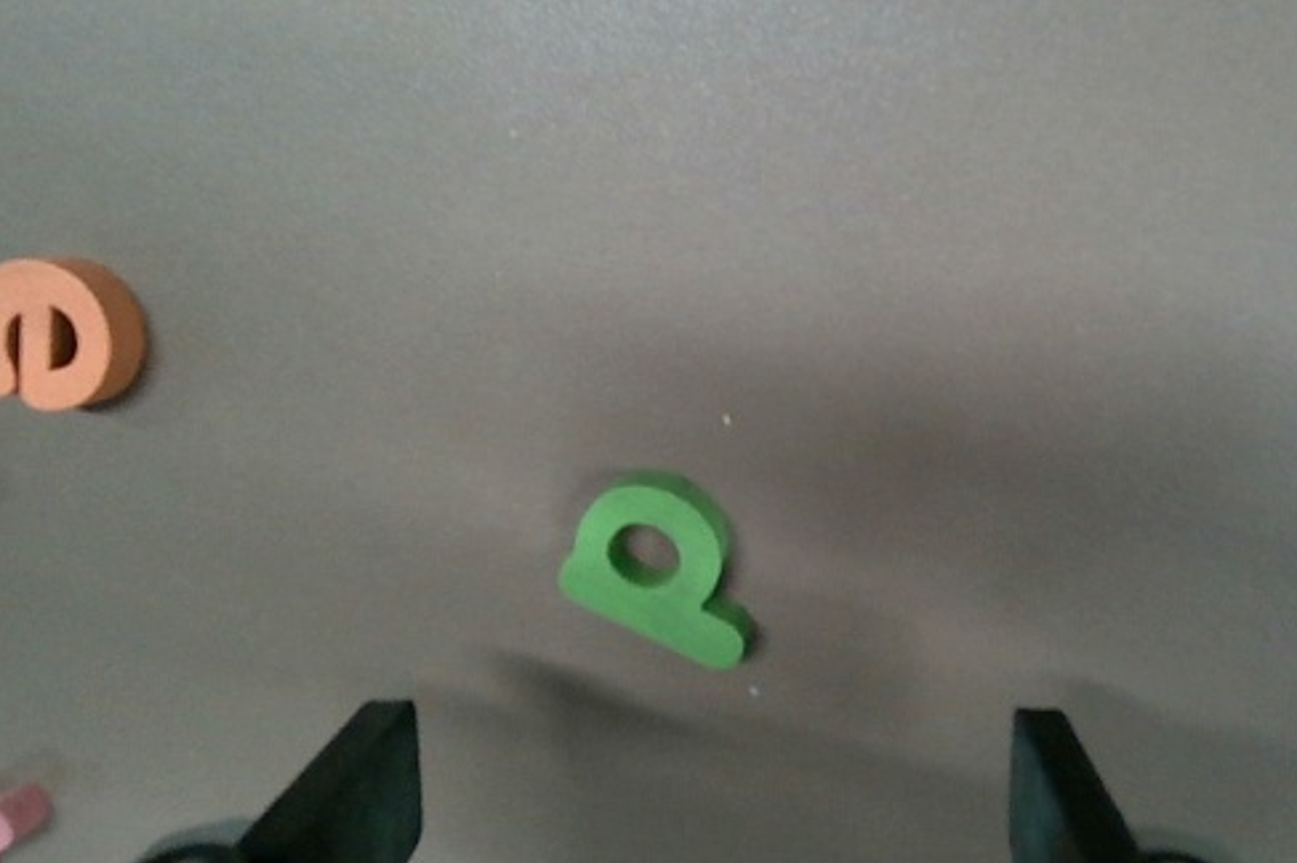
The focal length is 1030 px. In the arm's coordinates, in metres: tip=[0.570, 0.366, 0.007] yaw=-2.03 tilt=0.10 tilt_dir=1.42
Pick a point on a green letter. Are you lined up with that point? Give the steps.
Green letter: at (656, 568)
Going straight down, the gripper lands at: (735, 697)
Error right in the picture ~ -0.012 m
Error up in the picture ~ 0.023 m
Picture right, in the arm's axes = (cos(yaw), sin(yaw)) = (cos(-2.03), sin(-2.03)) = (-0.443, -0.896)
Picture up, in the arm's axes = (-sin(yaw), cos(yaw)) = (0.896, -0.443)
Move = error right * picture right + error up * picture up = -0.012 * (-0.443, -0.896) + 0.023 * (0.896, -0.443) = (0.026, 0.001) m
Target = tip + move = (0.570, 0.366) + (0.026, 0.001) = (0.596, 0.367) m
Length of the move = sqrt(0.026**2 + 0.001**2) = 0.026 m
Lined up (within 0.02 m)? 0.026 >= 0.02, so no
